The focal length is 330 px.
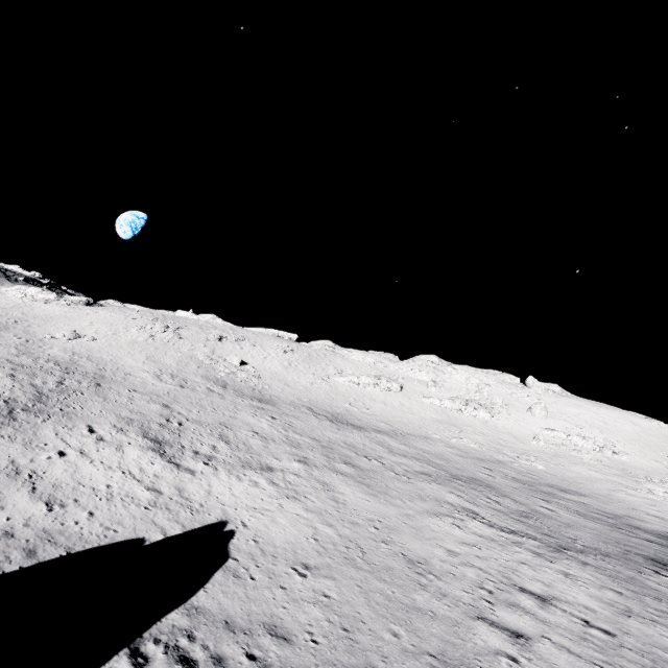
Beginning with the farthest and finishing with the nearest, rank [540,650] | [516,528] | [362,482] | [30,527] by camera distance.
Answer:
[362,482] → [516,528] → [30,527] → [540,650]

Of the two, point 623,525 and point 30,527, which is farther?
point 623,525

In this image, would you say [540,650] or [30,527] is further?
[30,527]

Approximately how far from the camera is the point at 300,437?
1196 inches

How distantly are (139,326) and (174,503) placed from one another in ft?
150

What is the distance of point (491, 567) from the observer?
15.4m

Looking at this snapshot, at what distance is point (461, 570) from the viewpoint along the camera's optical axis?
1488 cm

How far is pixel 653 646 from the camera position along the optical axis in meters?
11.4

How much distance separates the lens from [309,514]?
18297 millimetres

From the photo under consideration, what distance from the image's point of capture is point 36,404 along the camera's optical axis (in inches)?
899

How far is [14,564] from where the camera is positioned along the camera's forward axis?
35.8 ft

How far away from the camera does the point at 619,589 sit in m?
14.8

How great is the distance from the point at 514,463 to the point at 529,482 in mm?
6332

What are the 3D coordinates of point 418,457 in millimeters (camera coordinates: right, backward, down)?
(8419, -33469, 12394)

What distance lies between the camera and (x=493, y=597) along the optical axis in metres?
13.2

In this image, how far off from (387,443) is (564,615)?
24.3 meters

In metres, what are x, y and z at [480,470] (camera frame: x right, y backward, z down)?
(15.38, -35.03, 14.29)

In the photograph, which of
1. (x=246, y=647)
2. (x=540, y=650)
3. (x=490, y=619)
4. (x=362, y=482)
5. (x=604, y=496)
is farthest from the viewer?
(x=604, y=496)

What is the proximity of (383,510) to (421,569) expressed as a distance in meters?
5.40

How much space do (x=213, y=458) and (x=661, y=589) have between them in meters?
24.6

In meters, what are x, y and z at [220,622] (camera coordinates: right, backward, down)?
(-3.52, -10.39, 8.98)

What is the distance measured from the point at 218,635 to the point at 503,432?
168ft

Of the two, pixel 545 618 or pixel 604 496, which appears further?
pixel 604 496
